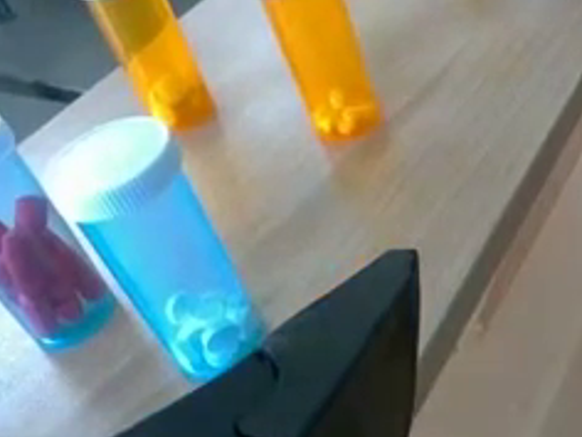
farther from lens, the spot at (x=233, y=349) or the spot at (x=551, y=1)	the spot at (x=551, y=1)
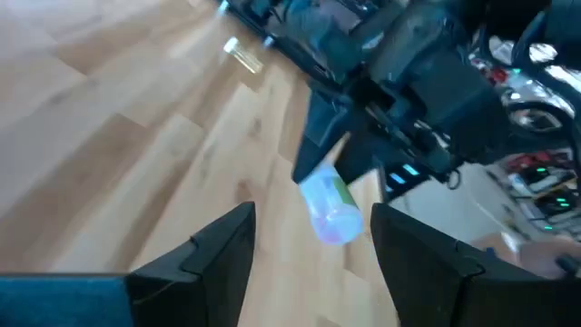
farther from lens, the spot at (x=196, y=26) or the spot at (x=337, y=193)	the spot at (x=196, y=26)
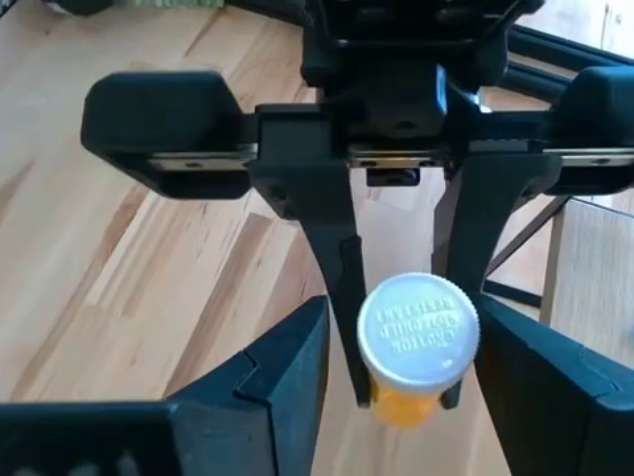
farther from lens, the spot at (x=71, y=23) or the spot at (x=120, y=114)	the spot at (x=71, y=23)
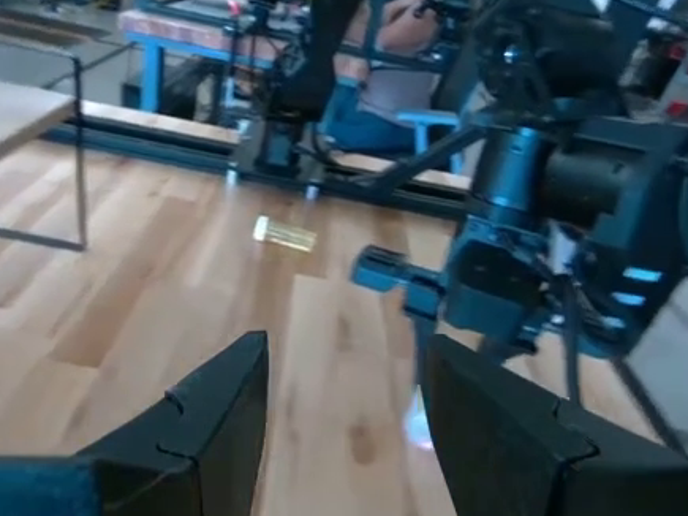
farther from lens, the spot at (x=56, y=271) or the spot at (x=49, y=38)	the spot at (x=49, y=38)
